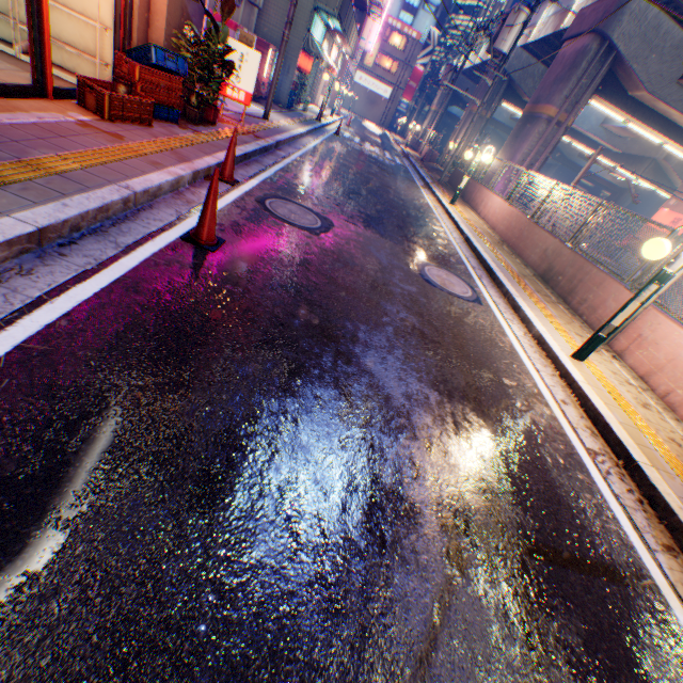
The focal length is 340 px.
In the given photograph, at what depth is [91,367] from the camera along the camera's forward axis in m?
2.23

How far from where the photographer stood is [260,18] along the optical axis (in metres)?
15.8

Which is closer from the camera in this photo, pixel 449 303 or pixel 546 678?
pixel 546 678

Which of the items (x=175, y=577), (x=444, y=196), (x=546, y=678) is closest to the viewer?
(x=175, y=577)

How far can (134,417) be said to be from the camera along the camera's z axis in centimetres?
209

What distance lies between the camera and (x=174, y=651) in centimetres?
140

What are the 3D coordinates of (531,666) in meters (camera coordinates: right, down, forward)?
(1.07, 1.82, 1.91)

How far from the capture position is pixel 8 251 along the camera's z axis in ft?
8.38

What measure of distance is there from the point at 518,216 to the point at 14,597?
14.0 meters

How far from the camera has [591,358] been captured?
19.7 ft

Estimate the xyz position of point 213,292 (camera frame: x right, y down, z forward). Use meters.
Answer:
(-1.27, -0.48, 3.39)

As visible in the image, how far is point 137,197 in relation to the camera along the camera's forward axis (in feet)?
12.9

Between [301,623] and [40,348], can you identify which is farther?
[40,348]

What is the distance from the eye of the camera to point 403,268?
631 cm

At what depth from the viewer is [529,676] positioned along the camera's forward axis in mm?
1869

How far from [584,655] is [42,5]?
28.2 ft

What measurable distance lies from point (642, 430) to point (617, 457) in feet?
2.94

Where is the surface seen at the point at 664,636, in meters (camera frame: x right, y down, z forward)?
(2.28, 2.09, 2.41)

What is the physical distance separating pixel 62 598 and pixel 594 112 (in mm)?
38240

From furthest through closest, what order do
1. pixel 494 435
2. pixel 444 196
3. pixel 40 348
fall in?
pixel 444 196, pixel 494 435, pixel 40 348

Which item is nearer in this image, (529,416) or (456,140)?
(529,416)

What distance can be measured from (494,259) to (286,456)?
28.8 feet

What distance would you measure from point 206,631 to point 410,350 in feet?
10.4
